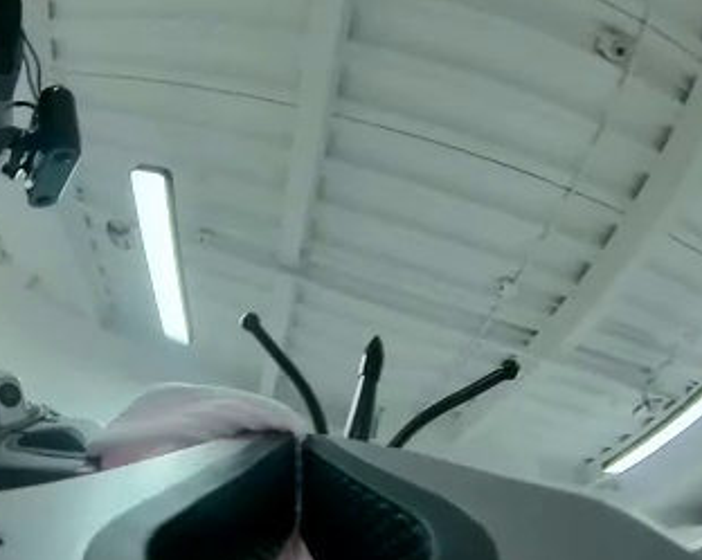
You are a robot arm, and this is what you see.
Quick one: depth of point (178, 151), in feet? Relative to the camera, point (178, 151) sits at a depth of 5.2 feet.
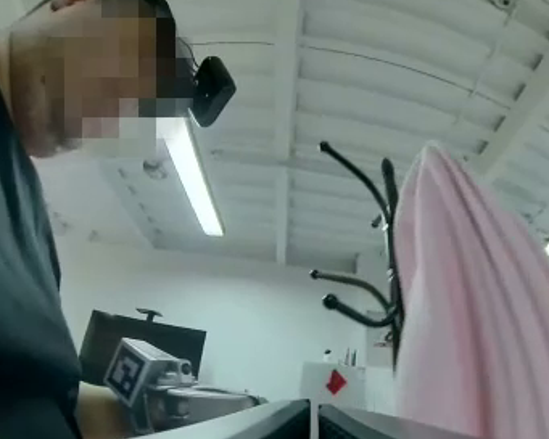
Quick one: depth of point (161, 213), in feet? Relative to the camera, point (161, 213) sits at a depth of 9.3 feet.
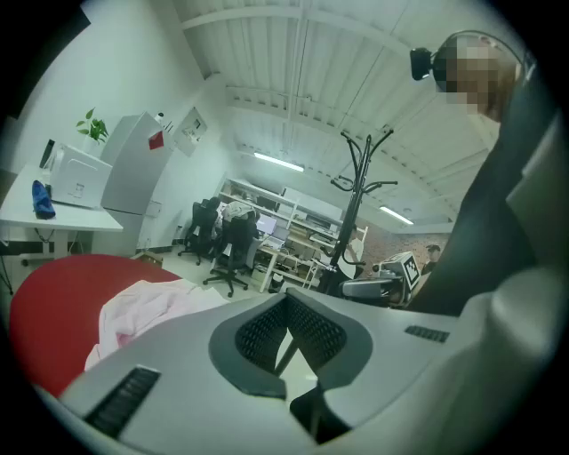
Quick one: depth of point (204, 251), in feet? Relative to the camera, point (204, 251) sits at a depth of 7.0 feet.
